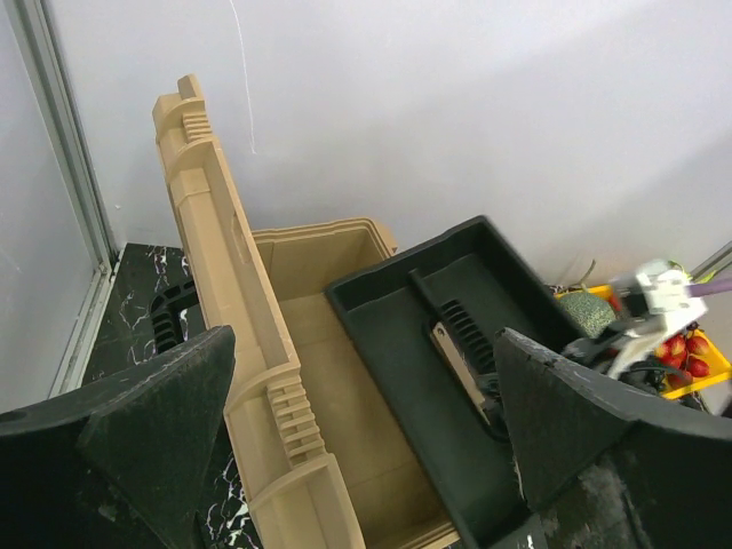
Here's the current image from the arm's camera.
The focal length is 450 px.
**Question:** In this image, which is closer: the spot at pixel (x=549, y=21) or the spot at pixel (x=587, y=450)? Use a full sentence.
**Answer:** Between the spot at pixel (x=549, y=21) and the spot at pixel (x=587, y=450), the one that comes first in depth is the spot at pixel (x=587, y=450).

**Question:** Tell me how far into the scene the spot at pixel (x=511, y=325) sits, measured from the camera. Use a full sentence.
**Answer:** Measured from the camera, the spot at pixel (x=511, y=325) is 470 millimetres away.

**Question:** What's the range from the camera to the spot at pixel (x=383, y=420)? Use a full sentence.
**Answer:** The spot at pixel (x=383, y=420) sits 679 millimetres from the camera.

**Question:** Estimate how far from the lens the spot at pixel (x=304, y=167) is. Use a full sentence.
**Answer:** As far as I can tell, the spot at pixel (x=304, y=167) is 668 millimetres from the camera.

**Question:** Work out how far the spot at pixel (x=634, y=60) is from the camera's viewpoint. Use a full sentence.
**Answer:** The distance between the lens and the spot at pixel (x=634, y=60) is 580 millimetres.

